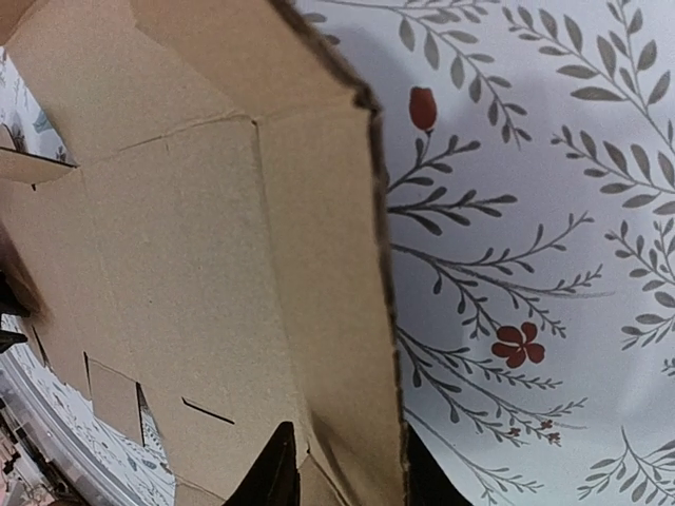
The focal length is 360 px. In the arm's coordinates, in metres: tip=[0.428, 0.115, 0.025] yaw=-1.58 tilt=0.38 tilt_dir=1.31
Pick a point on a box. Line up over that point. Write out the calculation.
Box: pixel (205, 264)
Going straight down, the gripper lands at: (362, 399)
Offset right in the image ≈ -0.052 m
Offset up in the image ≈ 0.042 m
Image right, in the arm's axes = (cos(yaw), sin(yaw)) = (cos(-1.58), sin(-1.58)) = (-0.009, -1.000)
Image up, in the arm's axes = (-sin(yaw), cos(yaw)) = (1.000, -0.009)
Move = offset right × image right + offset up × image up = -0.052 × (-0.009, -1.000) + 0.042 × (1.000, -0.009) = (0.042, 0.052) m
Target = tip + move = (0.428, 0.115) + (0.042, 0.052) = (0.470, 0.167) m
Distance to move = √(0.042² + 0.052²) = 0.067 m
Lined up to begin with (within 0.02 m)? 0.067 ≥ 0.02, so no
